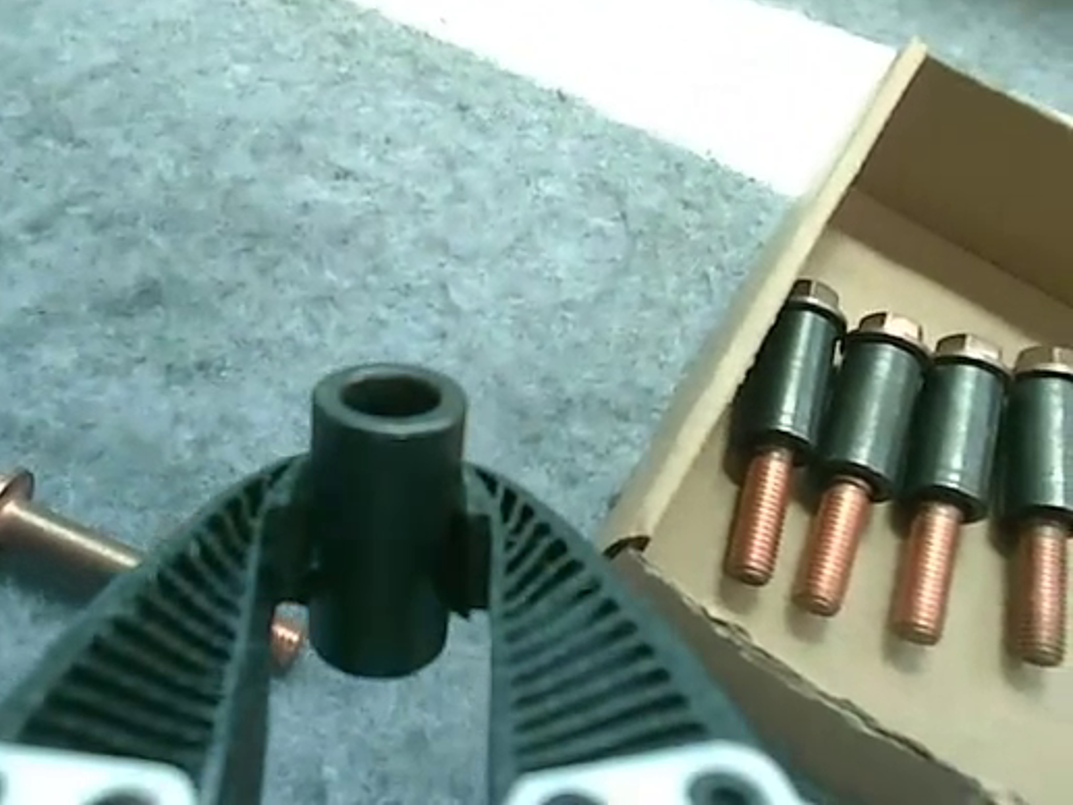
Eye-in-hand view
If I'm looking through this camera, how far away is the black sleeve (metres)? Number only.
0.104
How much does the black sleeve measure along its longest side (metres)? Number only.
0.038
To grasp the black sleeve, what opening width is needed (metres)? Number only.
0.018
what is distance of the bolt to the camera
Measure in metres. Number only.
0.187
